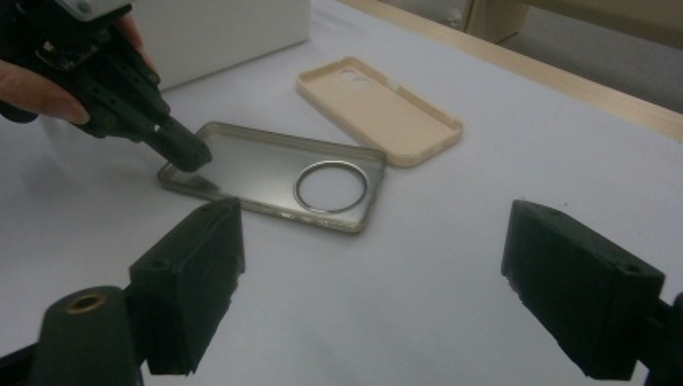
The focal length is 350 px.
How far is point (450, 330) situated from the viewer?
0.638 feet

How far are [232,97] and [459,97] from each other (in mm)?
230

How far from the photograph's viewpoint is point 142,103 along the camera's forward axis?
23.7cm

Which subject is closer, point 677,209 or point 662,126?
point 677,209

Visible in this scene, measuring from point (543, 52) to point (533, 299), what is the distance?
2.284 m

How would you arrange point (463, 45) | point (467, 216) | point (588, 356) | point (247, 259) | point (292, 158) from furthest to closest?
point (463, 45)
point (292, 158)
point (467, 216)
point (247, 259)
point (588, 356)

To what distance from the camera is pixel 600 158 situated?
0.293m

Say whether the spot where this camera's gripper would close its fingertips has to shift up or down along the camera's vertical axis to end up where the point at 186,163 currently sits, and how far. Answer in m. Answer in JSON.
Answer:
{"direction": "up", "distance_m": 0.028}

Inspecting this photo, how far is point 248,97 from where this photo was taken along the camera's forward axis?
1.155 feet

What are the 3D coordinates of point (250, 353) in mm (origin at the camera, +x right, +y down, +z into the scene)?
(-48, 85, 186)

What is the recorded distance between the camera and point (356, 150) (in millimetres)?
295

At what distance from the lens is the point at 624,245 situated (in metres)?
0.232

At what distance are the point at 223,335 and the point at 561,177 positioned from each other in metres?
0.270

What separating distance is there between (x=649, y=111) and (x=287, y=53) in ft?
1.340

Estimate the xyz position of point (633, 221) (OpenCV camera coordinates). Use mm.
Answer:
(208, 20, 247)

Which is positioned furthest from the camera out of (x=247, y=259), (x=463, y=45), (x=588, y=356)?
(x=463, y=45)

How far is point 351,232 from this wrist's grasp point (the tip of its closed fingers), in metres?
0.129

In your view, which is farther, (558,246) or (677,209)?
(677,209)

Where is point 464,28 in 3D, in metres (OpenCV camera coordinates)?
(0.616, -0.822, 1.735)

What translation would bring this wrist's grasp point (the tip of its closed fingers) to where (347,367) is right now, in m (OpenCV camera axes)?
(-0.006, 0.084, 0.069)

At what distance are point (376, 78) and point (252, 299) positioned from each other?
0.874 feet

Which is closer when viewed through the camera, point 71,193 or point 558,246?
point 558,246

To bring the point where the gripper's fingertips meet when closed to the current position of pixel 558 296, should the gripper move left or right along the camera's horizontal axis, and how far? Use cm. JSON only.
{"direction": "right", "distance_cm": 4.0}

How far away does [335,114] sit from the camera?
0.325 meters

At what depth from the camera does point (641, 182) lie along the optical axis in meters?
0.274

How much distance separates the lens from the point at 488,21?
1816 mm
